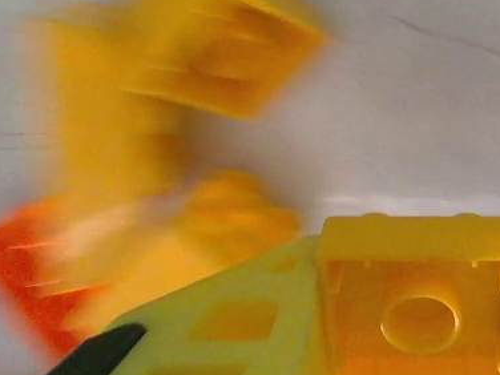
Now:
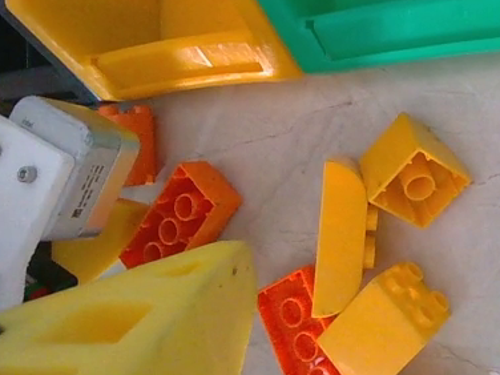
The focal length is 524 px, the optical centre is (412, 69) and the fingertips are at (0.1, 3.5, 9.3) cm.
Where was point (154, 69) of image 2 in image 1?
out of view
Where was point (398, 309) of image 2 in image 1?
[212, 258]
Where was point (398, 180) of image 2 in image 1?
[195, 49]
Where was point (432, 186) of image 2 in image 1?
[260, 53]
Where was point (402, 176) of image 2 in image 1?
[202, 41]
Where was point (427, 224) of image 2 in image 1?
[255, 110]
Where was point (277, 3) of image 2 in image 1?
out of view
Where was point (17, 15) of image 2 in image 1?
out of view
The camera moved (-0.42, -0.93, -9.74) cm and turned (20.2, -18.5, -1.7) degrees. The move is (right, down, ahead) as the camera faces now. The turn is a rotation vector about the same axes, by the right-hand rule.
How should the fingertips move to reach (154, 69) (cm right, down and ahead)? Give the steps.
Same point in image 1: out of view, so can't triangulate
Estimated depth ≈ 24.8 cm
Right of the camera = (x - centre x) · depth / focal length = (154 - 412) · 24.8 / 524 = -12.2 cm
Down from the camera = (y - centre y) · depth / focal length = (69 - 69) · 24.8 / 524 = 0.0 cm
Offset = (right, down, depth) - fingertips = (-12.2, 0.0, 24.8) - (0.1, 3.5, 9.3) = (-12.3, -3.5, 15.5) cm
Between the fingers? no
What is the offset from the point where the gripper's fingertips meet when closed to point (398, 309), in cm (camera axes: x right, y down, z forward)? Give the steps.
Same point in image 1: (212, 258)
Lens distortion: small
With the camera's turn undone = (212, 258) rotated by (-20.2, 18.5, 1.7) degrees = (361, 478)
Disparity in y = 478 - 309 = 169 px
Pixels from centre = 478 - 69 = 409 px
Depth = (focal length · move down - pixels from centre · move ahead) / disparity = (524 · (-0.93) - 409 · (-9.74)) / 169 = (-487.32 - (-3983.66)) / 169 = 3496.34 / 169 = 20.7 cm
Right of the camera = (x - centre x) · depth / focal length = (398 - 412) · 20.7 / 524 = -0.6 cm
Down from the camera = (y - centre y) · depth / focal length = (309 - 69) · 20.7 / 524 = 9.5 cm
Offset = (right, down, depth) - fingertips = (-0.6, 9.5, 20.7) - (0.1, 3.5, 9.3) = (-0.7, 6.0, 11.4) cm
Between the fingers? no
